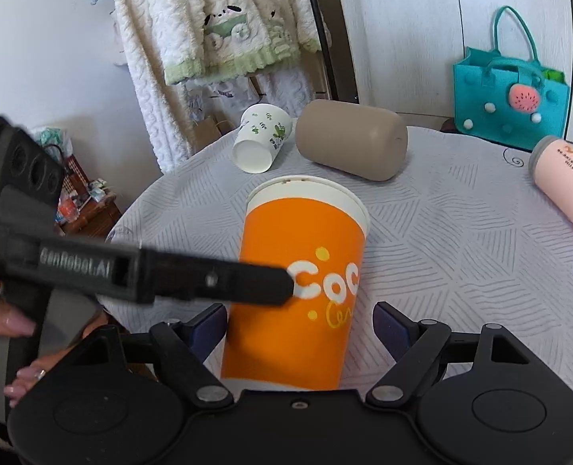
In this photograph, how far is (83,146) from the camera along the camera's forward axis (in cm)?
107.1

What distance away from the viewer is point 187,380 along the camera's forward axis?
60 millimetres

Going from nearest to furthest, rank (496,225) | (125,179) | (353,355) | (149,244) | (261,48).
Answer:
1. (353,355)
2. (496,225)
3. (149,244)
4. (261,48)
5. (125,179)

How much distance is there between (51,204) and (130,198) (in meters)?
1.372

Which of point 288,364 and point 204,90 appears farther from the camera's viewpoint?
point 204,90

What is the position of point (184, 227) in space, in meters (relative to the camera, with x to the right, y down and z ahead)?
(-0.114, -0.006, 0.317)

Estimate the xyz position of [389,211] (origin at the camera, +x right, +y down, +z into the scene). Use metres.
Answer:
(0.093, -0.020, 0.257)

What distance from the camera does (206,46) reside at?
24.26 inches

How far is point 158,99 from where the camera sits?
788mm

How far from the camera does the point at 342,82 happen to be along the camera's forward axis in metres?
1.053

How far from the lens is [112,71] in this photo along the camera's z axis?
106.1cm

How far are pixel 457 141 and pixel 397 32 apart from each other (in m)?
0.577

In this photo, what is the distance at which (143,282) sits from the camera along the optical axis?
0.080m

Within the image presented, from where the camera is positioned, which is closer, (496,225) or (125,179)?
(496,225)

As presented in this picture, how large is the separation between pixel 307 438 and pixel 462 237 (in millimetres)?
223

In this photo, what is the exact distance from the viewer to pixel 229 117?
142.0 cm

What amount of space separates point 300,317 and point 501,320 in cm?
14.3

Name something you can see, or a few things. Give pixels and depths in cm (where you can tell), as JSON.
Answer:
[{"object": "orange cup", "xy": [299, 282]}, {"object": "teal bag", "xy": [510, 102], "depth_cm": 46.2}, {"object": "tan cup", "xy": [351, 144], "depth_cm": 27.1}, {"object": "white cup", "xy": [261, 142], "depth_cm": 33.1}, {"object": "pink bottle", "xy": [572, 186]}, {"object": "table", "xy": [474, 265], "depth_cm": 19.1}]
